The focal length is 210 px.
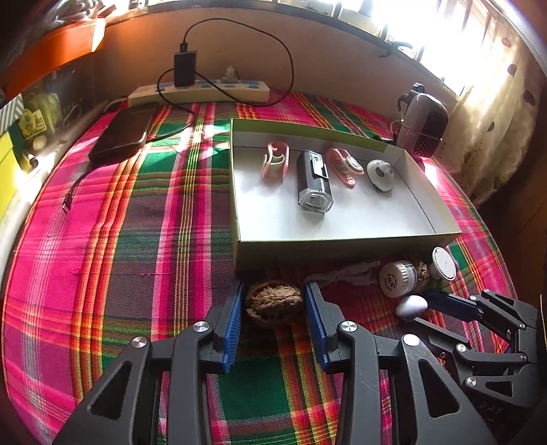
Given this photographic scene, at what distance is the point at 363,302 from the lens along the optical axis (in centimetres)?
13.8

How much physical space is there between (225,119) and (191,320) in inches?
9.95

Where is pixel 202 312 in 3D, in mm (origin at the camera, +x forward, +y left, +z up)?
(115, 42, -48)

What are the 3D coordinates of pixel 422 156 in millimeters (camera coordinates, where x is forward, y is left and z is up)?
(309, -284, 145)

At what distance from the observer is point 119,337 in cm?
9.2

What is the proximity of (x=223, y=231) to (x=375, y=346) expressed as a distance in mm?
122

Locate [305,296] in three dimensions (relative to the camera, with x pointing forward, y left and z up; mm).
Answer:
(108, -17, -34)

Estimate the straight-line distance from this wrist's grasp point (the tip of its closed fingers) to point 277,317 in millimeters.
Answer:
27

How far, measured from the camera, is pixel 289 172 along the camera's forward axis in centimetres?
20.4

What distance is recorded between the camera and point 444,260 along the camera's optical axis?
0.138 m

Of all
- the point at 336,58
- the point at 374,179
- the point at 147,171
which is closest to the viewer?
the point at 147,171

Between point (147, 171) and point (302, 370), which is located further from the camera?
point (147, 171)

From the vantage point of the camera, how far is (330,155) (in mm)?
219

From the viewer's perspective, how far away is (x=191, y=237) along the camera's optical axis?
0.468 ft

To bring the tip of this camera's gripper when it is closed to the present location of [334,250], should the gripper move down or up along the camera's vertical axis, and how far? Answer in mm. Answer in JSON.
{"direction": "up", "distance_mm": 23}

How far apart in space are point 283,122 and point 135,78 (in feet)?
1.312

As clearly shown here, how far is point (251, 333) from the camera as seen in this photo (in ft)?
0.372

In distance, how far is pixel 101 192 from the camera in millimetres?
149

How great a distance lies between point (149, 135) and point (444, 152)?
2.886 feet

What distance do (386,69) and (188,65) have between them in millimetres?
470

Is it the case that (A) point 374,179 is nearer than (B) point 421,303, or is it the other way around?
(B) point 421,303

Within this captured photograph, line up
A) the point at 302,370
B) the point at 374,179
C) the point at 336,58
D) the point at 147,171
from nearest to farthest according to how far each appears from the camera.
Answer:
the point at 302,370 < the point at 147,171 < the point at 374,179 < the point at 336,58

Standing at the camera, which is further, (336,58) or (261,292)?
(336,58)

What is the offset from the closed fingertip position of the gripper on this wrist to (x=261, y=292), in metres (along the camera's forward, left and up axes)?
(-0.022, 0.006, 0.003)

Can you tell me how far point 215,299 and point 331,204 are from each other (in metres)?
0.118

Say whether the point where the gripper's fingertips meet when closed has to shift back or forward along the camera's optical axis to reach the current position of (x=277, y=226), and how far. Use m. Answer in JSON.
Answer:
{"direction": "forward", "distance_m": 0.031}

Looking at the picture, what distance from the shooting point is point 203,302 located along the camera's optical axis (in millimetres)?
119
